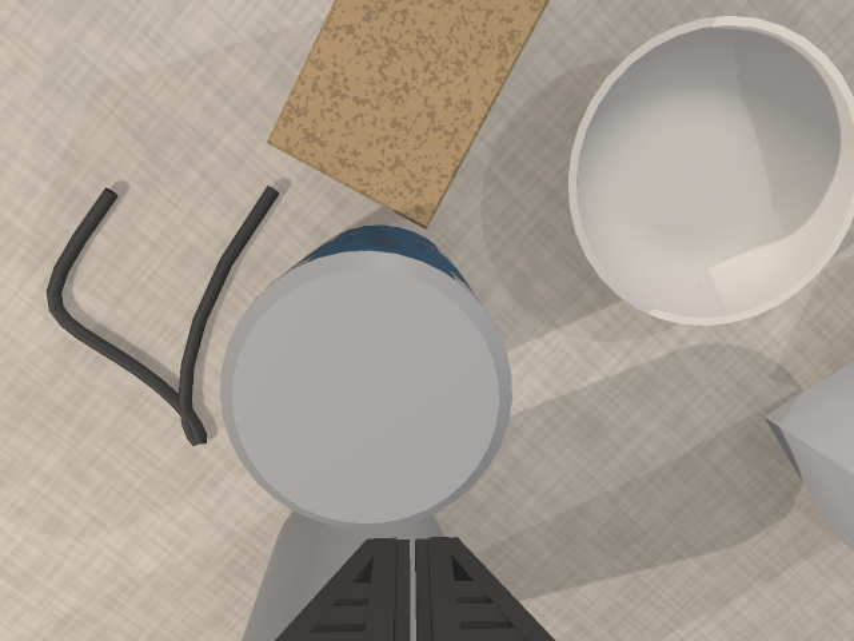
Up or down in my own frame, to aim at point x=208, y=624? Down.
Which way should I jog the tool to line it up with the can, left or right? Left.
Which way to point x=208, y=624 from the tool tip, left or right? Left.
